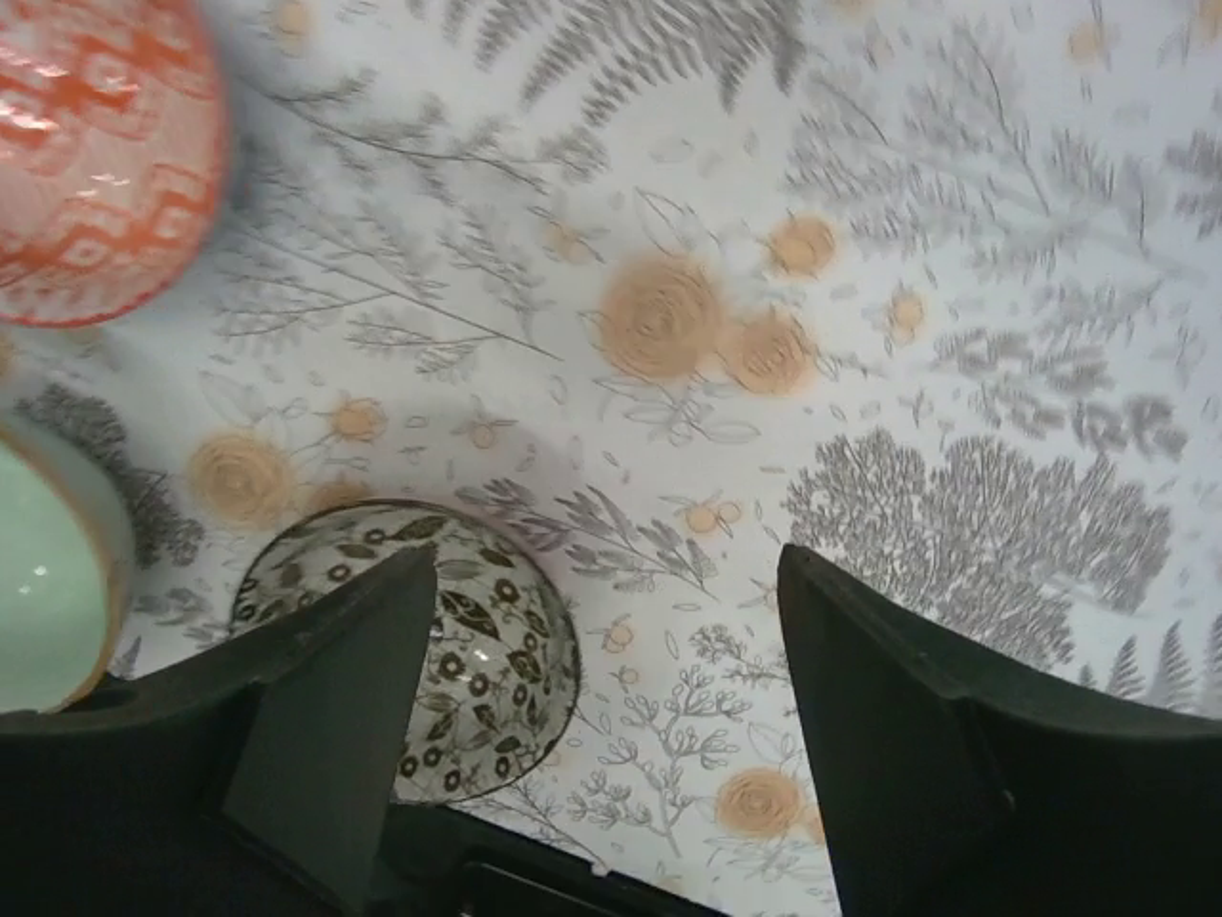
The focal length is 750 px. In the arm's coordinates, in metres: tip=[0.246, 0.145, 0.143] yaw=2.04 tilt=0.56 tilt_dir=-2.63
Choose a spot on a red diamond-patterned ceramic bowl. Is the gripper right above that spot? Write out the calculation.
Red diamond-patterned ceramic bowl: pixel (111, 96)
Spot straight below the gripper: (620, 407)
Offset right in the image: about -0.163 m
Offset up in the image: about 0.105 m
Image right, in the arm's axes = (cos(yaw), sin(yaw)) = (cos(2.04), sin(2.04)) = (-0.452, 0.892)
Image up, in the arm's axes = (-sin(yaw), cos(yaw)) = (-0.892, -0.452)
Move = offset right * image right + offset up * image up = -0.163 * (-0.452, 0.892) + 0.105 * (-0.892, -0.452) = (-0.020, -0.193) m
Goal = tip + move = (0.246, 0.145) + (-0.020, -0.193) = (0.226, -0.048) m
Distance to move = sqrt((-0.020)^2 + (-0.193)^2) = 0.194 m
Lined up (within 0.02 m)? 0.194 >= 0.02, so no
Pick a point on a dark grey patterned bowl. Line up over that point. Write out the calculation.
Dark grey patterned bowl: pixel (499, 682)
Spot straight below the gripper: (620, 407)
Offset right in the image: about -0.047 m
Offset up in the image: about -0.105 m
Image right, in the arm's axes = (cos(yaw), sin(yaw)) = (cos(2.04), sin(2.04)) = (-0.452, 0.892)
Image up, in the arm's axes = (-sin(yaw), cos(yaw)) = (-0.892, -0.452)
Move = offset right * image right + offset up * image up = -0.047 * (-0.452, 0.892) + (-0.105) * (-0.892, -0.452) = (0.115, 0.006) m
Goal = tip + move = (0.246, 0.145) + (0.115, 0.006) = (0.361, 0.151) m
Distance to move = sqrt(0.115^2 + 0.006^2) = 0.115 m
Lined up before the move (within 0.02 m)? 0.115 >= 0.02, so no
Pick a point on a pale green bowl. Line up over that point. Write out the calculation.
Pale green bowl: pixel (69, 648)
Spot straight below the gripper: (620, 407)
Offset right in the image: about -0.199 m
Offset up in the image: about -0.082 m
Image right, in the arm's axes = (cos(yaw), sin(yaw)) = (cos(2.04), sin(2.04)) = (-0.452, 0.892)
Image up, in the arm's axes = (-sin(yaw), cos(yaw)) = (-0.892, -0.452)
Move = offset right * image right + offset up * image up = -0.199 * (-0.452, 0.892) + (-0.082) * (-0.892, -0.452) = (0.163, -0.140) m
Goal = tip + move = (0.246, 0.145) + (0.163, -0.140) = (0.409, 0.005) m
Distance to move = sqrt(0.163^2 + (-0.140)^2) = 0.215 m
Lined up before the move (within 0.02 m)? 0.215 >= 0.02, so no
